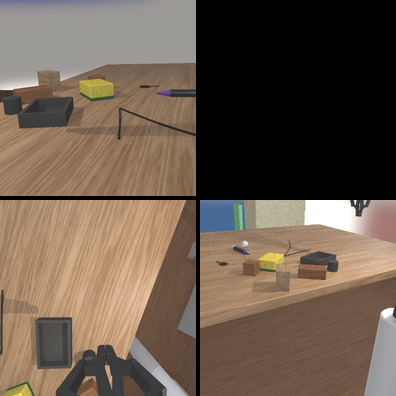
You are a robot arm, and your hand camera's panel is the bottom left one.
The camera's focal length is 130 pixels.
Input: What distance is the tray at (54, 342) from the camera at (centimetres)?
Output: 31.0
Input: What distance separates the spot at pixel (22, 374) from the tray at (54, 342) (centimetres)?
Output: 11.8
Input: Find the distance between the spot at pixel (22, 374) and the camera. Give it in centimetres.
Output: 31.7
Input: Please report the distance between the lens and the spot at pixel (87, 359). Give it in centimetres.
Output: 28.9
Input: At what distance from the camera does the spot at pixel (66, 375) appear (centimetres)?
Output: 32.3
